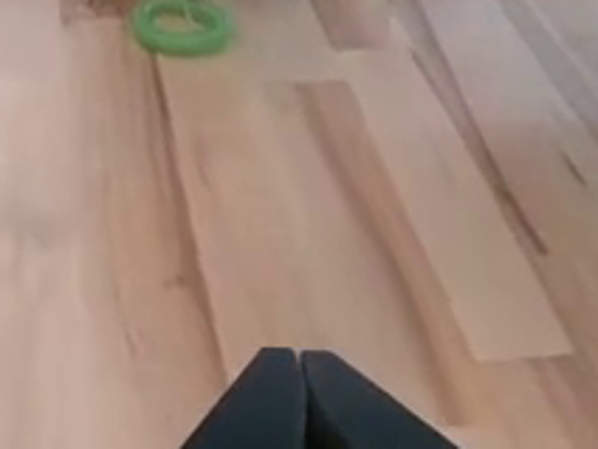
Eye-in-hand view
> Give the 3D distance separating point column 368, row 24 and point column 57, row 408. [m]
About 0.295 meters.
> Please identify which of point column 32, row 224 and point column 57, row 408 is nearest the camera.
Point column 57, row 408.
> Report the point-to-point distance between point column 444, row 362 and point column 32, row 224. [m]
About 0.167 meters.
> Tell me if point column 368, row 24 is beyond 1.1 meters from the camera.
No.
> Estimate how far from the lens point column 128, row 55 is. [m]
About 0.452 meters.
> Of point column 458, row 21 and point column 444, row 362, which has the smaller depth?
Point column 444, row 362.
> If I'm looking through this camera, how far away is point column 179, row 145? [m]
About 0.406 meters.
